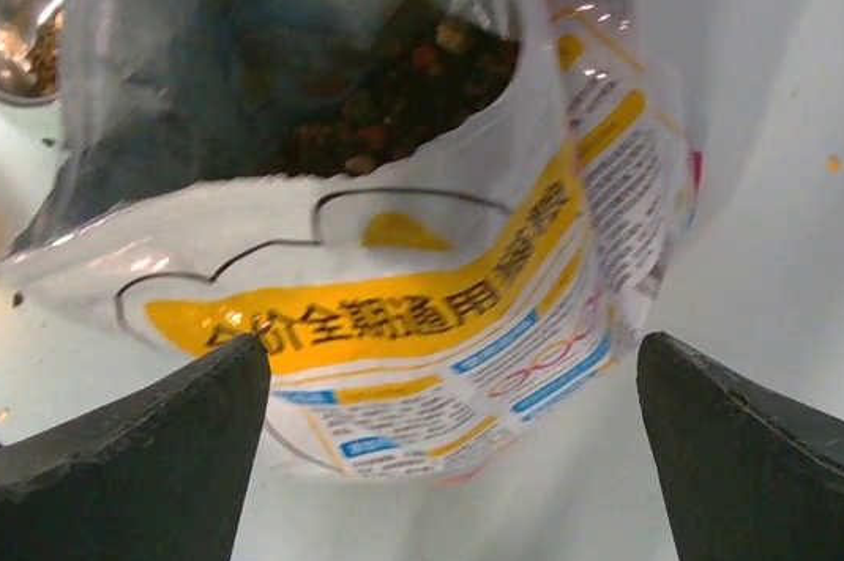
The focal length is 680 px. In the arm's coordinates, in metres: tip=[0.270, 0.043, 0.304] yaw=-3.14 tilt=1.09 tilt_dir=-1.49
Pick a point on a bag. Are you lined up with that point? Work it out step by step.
Bag: pixel (439, 276)
Spot straight below the gripper: (489, 365)
Offset right in the picture ≈ -0.007 m
Offset up in the picture ≈ 0.021 m
Picture right, in the arm's axes = (cos(yaw), sin(yaw)) = (cos(-3.14), sin(-3.14)) = (-1.000, -0.002)
Picture up, in the arm's axes = (-sin(yaw), cos(yaw)) = (0.002, -1.000)
Move = offset right × picture right + offset up × picture up = -0.007 × (-1.000, -0.002) + 0.021 × (0.002, -1.000) = (0.007, -0.021) m
New position = tip + move = (0.270, 0.043) + (0.007, -0.021) = (0.277, 0.022) m
Distance to move = √(0.007² + (-0.021)²) = 0.022 m
Lined up (within 0.02 m)? 0.022 ≥ 0.02, so no
